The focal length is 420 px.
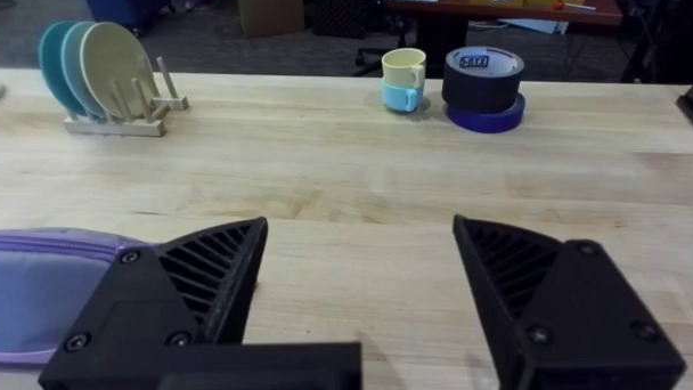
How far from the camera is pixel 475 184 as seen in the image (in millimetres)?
438

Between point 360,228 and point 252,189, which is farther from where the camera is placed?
point 252,189

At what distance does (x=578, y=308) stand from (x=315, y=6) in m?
3.214

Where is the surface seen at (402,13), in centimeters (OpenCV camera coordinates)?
(17.6, -56.9, 129.0)

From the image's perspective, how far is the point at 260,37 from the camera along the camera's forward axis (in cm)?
314.4

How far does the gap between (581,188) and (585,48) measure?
116.61 inches

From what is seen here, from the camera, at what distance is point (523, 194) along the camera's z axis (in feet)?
1.396

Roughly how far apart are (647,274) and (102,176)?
1.780 ft

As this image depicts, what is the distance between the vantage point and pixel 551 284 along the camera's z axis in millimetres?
124

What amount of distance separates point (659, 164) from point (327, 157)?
0.370m

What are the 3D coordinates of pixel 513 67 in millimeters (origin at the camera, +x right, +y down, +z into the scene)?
(205, -156, 505)

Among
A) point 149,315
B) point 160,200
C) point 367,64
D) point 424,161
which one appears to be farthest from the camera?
point 367,64

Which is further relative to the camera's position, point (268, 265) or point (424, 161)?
point (424, 161)

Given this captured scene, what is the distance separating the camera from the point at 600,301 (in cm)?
11.6

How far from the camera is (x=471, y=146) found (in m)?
0.491

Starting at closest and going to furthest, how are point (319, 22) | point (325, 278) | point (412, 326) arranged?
point (412, 326)
point (325, 278)
point (319, 22)

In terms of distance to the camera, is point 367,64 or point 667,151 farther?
point 367,64

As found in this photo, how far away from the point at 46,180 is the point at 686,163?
70.8 cm

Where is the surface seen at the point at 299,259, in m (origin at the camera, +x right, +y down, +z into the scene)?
(-0.041, 0.056, 0.368)

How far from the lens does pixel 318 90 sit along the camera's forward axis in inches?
23.82

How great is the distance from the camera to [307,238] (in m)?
0.387

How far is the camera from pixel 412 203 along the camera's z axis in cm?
41.9

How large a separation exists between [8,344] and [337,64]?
261.7cm
